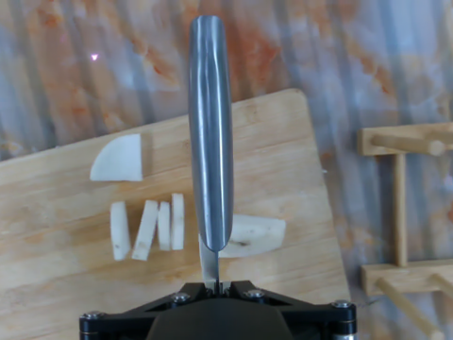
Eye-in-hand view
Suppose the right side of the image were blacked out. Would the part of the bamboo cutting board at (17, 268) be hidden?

No

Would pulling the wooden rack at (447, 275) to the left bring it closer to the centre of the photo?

Yes

